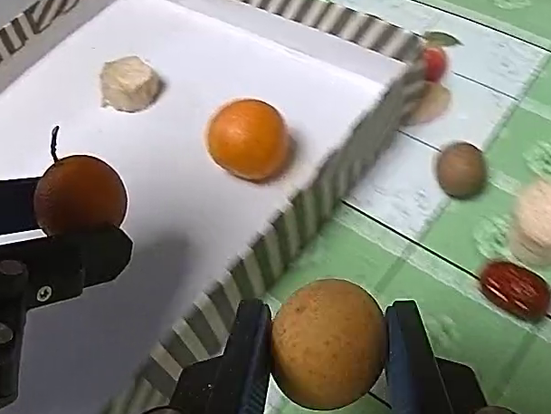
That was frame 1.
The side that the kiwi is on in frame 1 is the right.
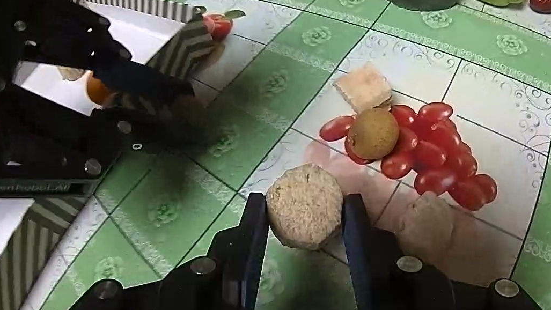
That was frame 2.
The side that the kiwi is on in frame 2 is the right.
